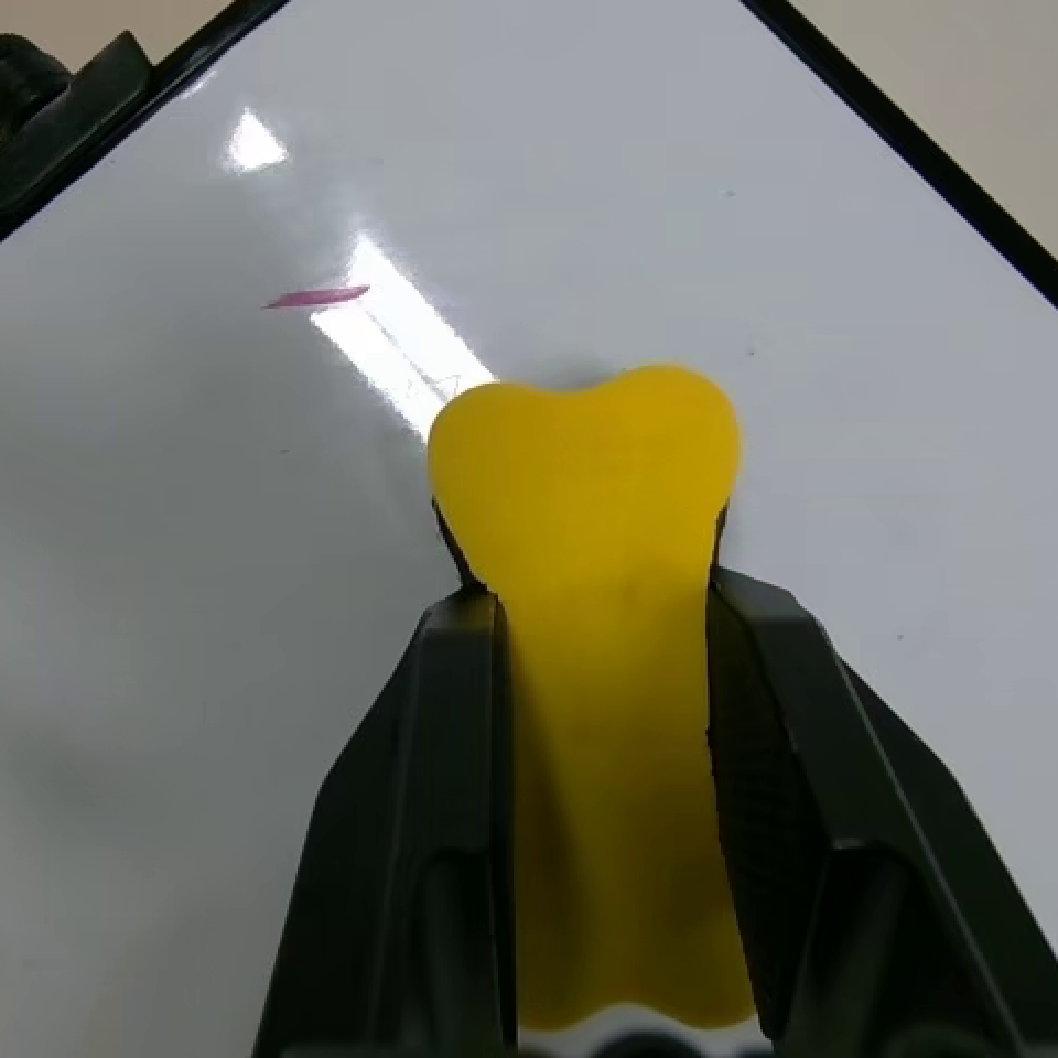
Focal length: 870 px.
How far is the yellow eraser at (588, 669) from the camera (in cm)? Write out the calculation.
Actual size ≈ 6.5 cm
Opposite edges: (582, 390), (597, 1007)
Size in the image = √((597 - 582)² + (1007 - 390)²) = 617 px
Distance from the camera = focal length × actual size / size in the image = 870 × 6.5 / 617 = 9.2 cm
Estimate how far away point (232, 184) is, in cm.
11.7
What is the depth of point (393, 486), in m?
0.112
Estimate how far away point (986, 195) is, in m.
0.117
